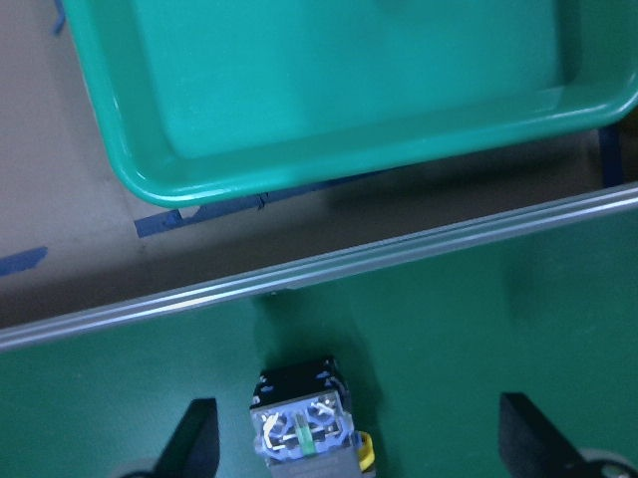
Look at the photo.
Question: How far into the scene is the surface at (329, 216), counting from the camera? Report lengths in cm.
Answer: 22.7 cm

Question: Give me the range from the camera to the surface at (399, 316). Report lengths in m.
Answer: 0.189 m

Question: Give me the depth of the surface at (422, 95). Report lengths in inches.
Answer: 8.3 in

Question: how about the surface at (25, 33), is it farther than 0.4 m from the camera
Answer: nope

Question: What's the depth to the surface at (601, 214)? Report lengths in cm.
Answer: 16.4 cm

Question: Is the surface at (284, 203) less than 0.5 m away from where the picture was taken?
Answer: yep

